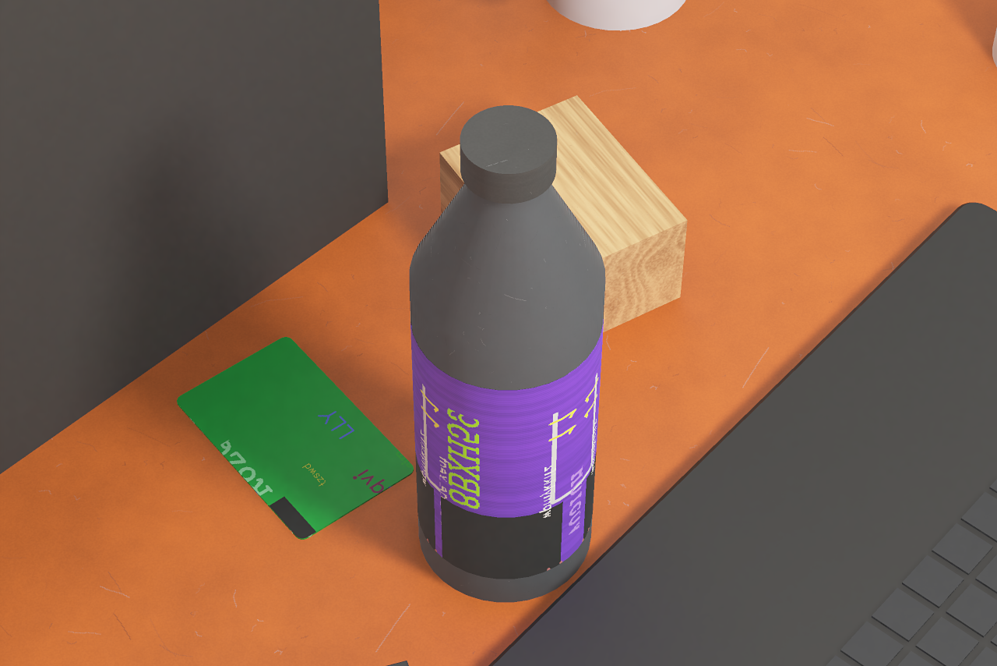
Question: Give the 3D distance separating the card located at [294, 437] and the bottle located at [506, 369]. Give it in centimeters. Just the number.
Answer: 17.2

Question: Is the bottle located at [506, 369] small enough across to fit a 15 centimetres opening? Reply YES or NO.
Answer: YES

Question: Of the two, the card and the bottle located at [506, 369], which is closest to the camera?
Answer: bottle

